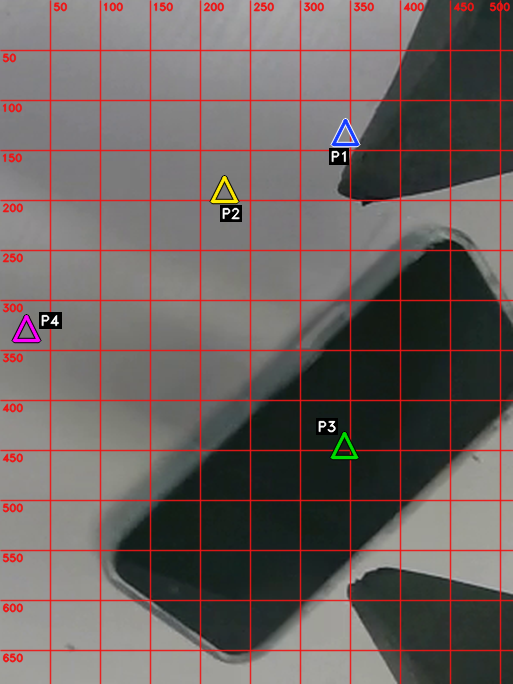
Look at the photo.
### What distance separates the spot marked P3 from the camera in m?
0.212m, roughly.

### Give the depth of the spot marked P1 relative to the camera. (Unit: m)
Close to 0.193m.

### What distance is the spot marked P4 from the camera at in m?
Approximately 0.182m.

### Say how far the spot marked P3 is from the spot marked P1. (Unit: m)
0.094m or so.

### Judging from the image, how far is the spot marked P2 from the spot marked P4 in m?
Around 0.065m.

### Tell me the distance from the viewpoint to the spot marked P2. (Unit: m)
Approximately 0.187m.

